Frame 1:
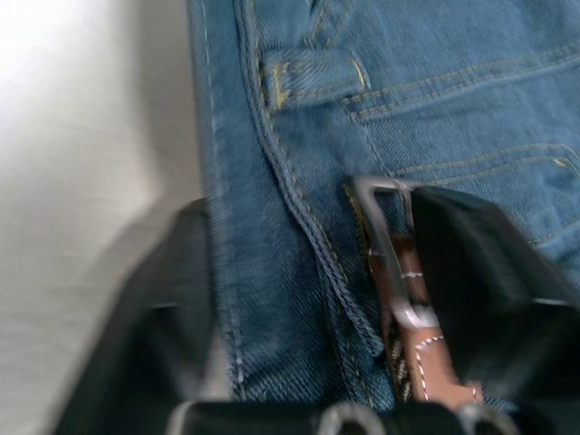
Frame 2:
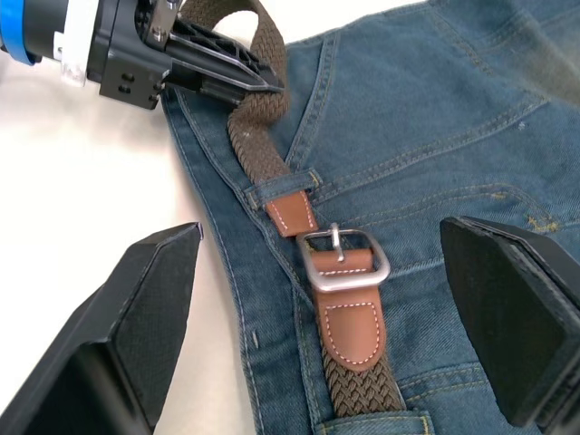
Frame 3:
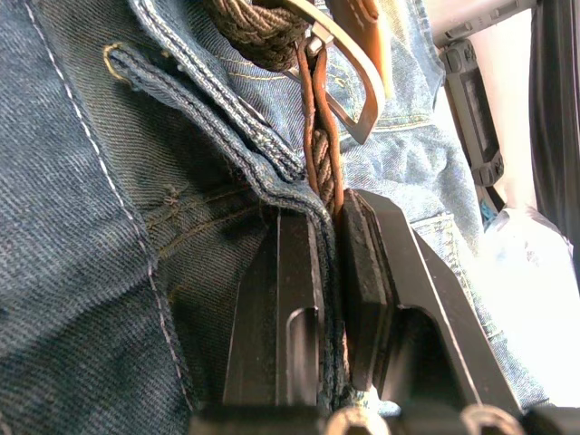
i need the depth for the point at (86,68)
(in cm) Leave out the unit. 8.2
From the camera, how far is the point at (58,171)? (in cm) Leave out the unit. 7.3
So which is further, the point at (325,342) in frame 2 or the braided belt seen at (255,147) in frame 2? braided belt seen at (255,147) in frame 2
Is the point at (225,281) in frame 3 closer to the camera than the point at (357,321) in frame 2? Yes.
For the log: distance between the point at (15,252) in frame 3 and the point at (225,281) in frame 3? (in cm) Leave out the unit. 4.5
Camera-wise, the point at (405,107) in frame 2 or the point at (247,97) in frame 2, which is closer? point at (247,97) in frame 2
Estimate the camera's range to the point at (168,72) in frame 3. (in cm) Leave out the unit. 8.3
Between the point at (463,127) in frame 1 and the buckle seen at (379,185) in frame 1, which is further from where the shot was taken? point at (463,127) in frame 1
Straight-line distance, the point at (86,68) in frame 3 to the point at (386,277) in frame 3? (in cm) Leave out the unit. 8.1
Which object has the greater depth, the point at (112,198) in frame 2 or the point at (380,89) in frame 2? point at (380,89) in frame 2
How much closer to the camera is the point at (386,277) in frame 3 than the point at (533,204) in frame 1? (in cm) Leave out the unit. 7.3
